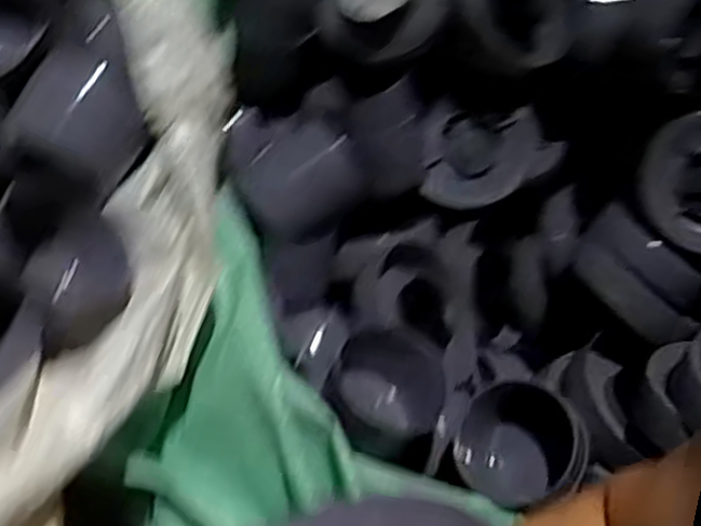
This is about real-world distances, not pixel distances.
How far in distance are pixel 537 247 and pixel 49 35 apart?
604mm

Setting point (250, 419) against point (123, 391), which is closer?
point (123, 391)

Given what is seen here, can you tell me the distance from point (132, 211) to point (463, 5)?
43.2 cm

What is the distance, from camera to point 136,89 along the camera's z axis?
67.9 cm

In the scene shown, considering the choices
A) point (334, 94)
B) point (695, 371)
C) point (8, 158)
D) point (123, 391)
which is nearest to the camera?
point (123, 391)

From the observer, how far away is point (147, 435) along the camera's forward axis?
0.686 meters

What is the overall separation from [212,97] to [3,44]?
169mm

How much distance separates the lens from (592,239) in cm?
90.8

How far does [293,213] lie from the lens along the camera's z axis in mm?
867

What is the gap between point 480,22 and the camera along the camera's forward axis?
919mm

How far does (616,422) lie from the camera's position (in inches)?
35.12

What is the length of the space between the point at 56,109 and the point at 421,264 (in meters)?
0.397

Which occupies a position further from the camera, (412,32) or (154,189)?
(412,32)

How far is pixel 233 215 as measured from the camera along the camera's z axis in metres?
0.768

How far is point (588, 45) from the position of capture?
3.062 feet

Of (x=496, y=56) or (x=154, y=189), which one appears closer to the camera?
(x=154, y=189)

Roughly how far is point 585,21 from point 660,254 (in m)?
0.274

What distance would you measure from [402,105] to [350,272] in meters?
0.191

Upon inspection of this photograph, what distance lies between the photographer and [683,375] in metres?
0.813

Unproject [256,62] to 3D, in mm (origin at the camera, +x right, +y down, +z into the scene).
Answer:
(-95, -204, 873)

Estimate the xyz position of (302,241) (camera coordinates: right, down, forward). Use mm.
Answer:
(-48, -22, 880)

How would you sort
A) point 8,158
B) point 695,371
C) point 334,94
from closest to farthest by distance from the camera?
point 8,158
point 695,371
point 334,94

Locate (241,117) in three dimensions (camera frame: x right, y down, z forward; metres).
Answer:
(-0.118, -0.157, 0.931)
